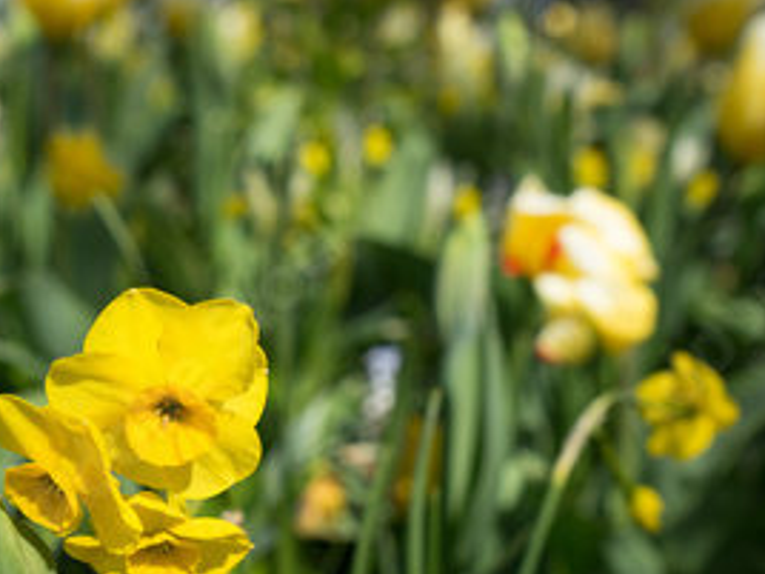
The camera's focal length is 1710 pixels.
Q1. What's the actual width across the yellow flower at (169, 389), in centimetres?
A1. It measures about 4.4 centimeters.

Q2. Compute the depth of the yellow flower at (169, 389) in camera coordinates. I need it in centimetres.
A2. About 35.8 centimeters.

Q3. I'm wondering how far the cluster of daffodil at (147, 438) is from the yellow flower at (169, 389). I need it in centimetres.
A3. I'd say 1.2 centimeters.

